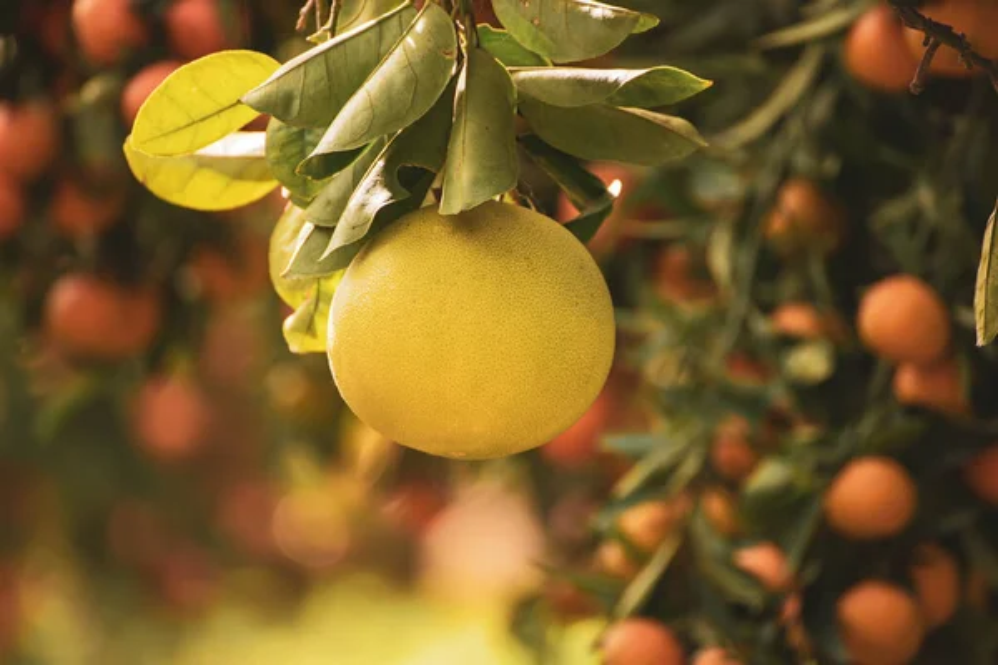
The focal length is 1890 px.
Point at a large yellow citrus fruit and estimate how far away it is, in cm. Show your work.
Pixel: (471, 331)
Opposite edges: (328, 348), (611, 315)
Size in the image = sqrt((611 - 328)^2 + (348 - 315)^2) = 285 px
True size ≈ 13.2 cm
Distance from the camera = focal length * true size / size in the image = 1890 * 13.2 / 285 = 87.5 cm
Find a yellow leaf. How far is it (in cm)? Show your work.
Pixel: (207, 173)
Opposite edges: (133, 173), (270, 172)
Size in the image = sqrt((270 - 133)^2 + (173 - 172)^2) = 137 px
True size ≈ 7.1 cm
Distance from the camera = focal length * true size / size in the image = 1890 * 7.1 / 137 = 97.9 cm
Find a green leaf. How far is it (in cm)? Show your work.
Pixel: (607, 85)
Opposite edges: (513, 80), (709, 87)
Size in the image = sqrt((709 - 513)^2 + (87 - 80)^2) = 196 px
True size ≈ 9.4 cm
Distance from the camera = focal length * true size / size in the image = 1890 * 9.4 / 196 = 90.6 cm
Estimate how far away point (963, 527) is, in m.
1.295
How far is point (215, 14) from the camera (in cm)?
130.5
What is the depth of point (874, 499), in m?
1.249
